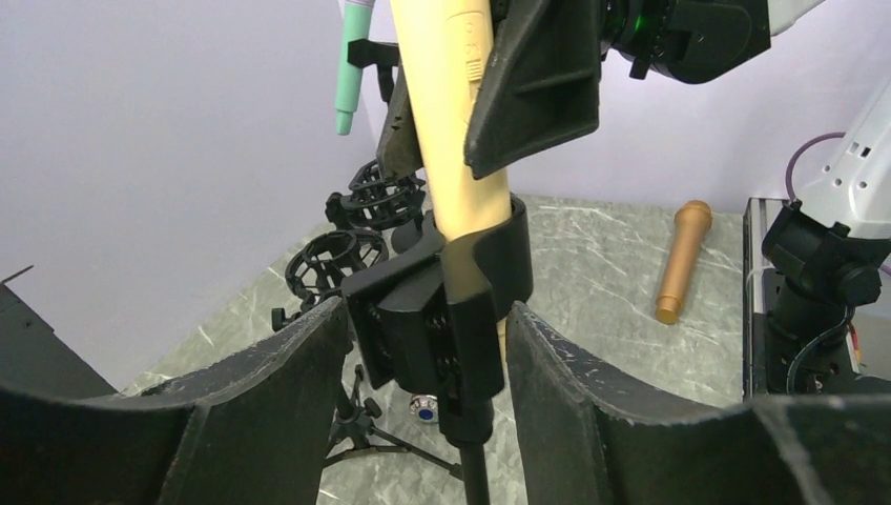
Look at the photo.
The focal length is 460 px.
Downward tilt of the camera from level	35°
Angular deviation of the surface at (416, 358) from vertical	11°
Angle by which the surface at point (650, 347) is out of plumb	90°
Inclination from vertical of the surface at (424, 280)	81°
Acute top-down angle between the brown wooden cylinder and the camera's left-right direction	56°
